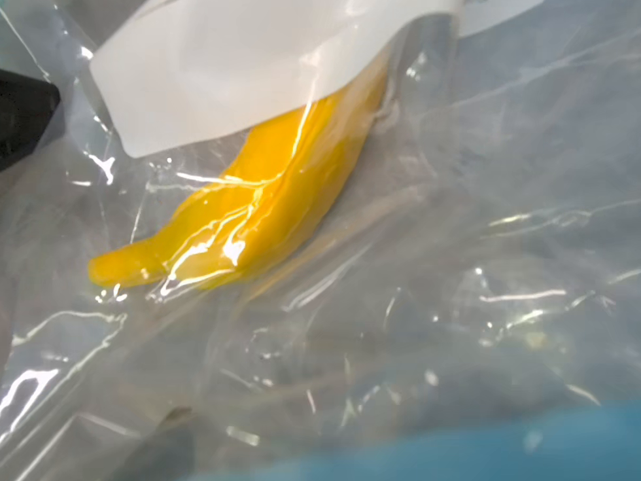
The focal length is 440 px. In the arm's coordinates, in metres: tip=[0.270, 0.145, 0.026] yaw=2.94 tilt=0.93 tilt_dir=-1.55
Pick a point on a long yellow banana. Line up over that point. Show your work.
Long yellow banana: pixel (234, 230)
Where the gripper would land: (363, 428)
Error right in the picture: about -0.030 m
Error up in the picture: about 0.045 m
Picture right, in the arm's axes = (cos(yaw), sin(yaw)) = (cos(2.94), sin(2.94)) = (-0.980, 0.200)
Picture up, in the arm's axes = (-sin(yaw), cos(yaw)) = (-0.200, -0.980)
Move = error right * picture right + error up * picture up = -0.030 * (-0.980, 0.200) + 0.045 * (-0.200, -0.980) = (0.020, -0.050) m
Goal = tip + move = (0.270, 0.145) + (0.020, -0.050) = (0.290, 0.095) m
Length of the move = sqrt(0.020^2 + (-0.050)^2) = 0.054 m
Lined up already (within 0.02 m)? 0.054 >= 0.02, so no
